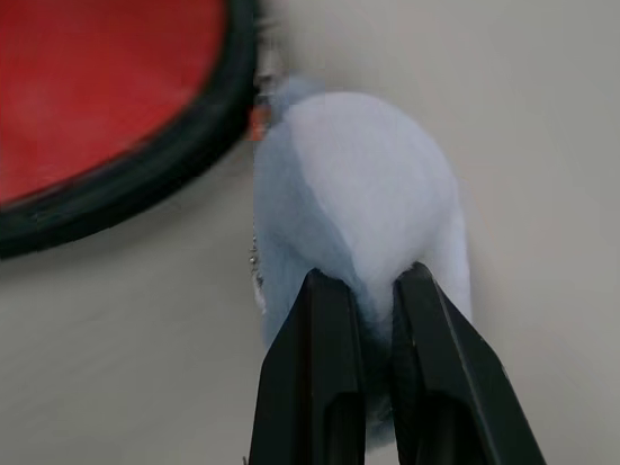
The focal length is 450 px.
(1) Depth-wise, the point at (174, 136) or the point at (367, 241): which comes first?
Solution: point at (367, 241)
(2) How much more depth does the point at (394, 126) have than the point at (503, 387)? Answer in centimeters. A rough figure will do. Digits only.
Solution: 3
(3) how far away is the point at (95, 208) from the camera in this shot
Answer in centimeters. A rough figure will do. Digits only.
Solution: 15
